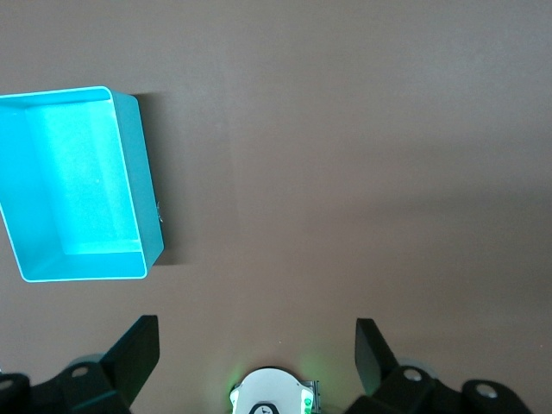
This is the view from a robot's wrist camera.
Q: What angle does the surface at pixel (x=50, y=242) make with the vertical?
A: 7 deg
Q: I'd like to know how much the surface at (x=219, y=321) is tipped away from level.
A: 0 deg
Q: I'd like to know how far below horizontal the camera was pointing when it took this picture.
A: 74 deg
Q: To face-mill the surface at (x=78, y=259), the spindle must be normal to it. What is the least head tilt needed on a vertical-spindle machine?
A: 84 deg
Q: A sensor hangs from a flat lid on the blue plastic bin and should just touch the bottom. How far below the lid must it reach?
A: 9.0cm
